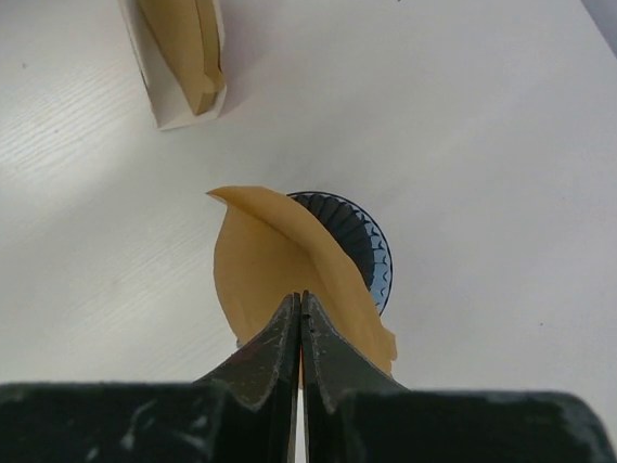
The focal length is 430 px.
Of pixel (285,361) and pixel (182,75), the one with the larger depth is pixel (182,75).
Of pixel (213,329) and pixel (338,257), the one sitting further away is pixel (213,329).
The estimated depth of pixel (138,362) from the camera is 0.38 m.
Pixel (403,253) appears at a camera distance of 0.41 m.
